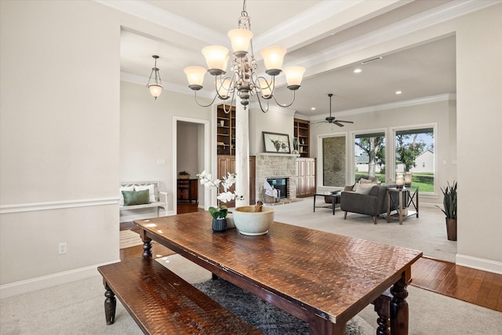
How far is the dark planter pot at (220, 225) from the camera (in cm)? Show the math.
Opposite edges: (211, 225), (227, 225)
Physical size: about 11.3 cm
Apparent size = 227 - 211 = 16 px
Focal length: about 260 px
Depth = focal length * physical size / apparent size = 260 * 11.3 / 16 = 183.6 cm
